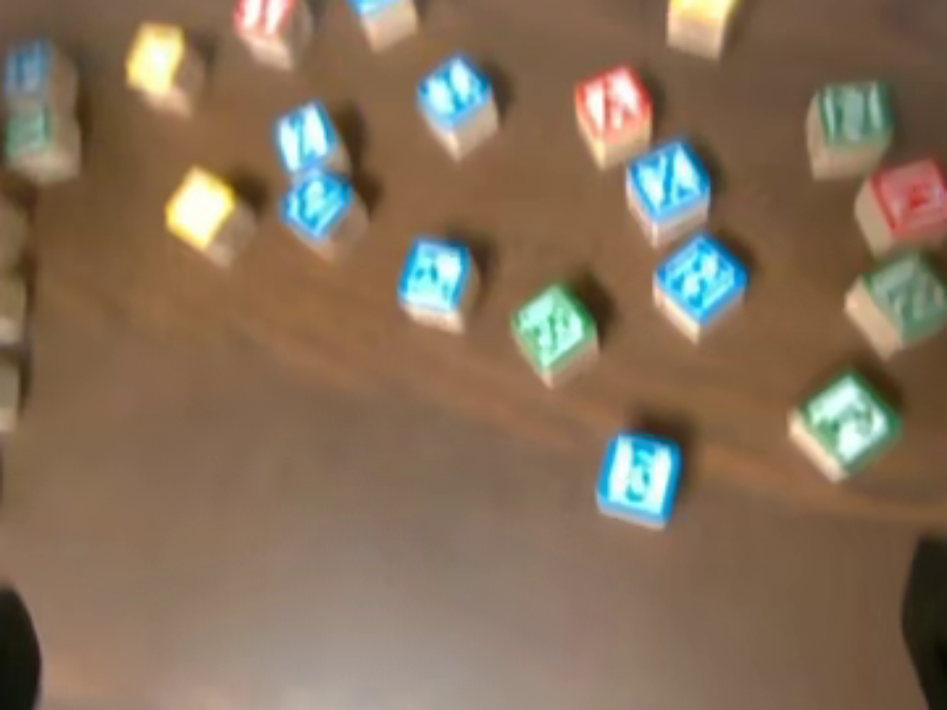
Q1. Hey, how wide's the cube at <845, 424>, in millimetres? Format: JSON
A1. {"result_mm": 39}

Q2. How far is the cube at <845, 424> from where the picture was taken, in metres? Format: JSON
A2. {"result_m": 0.353}

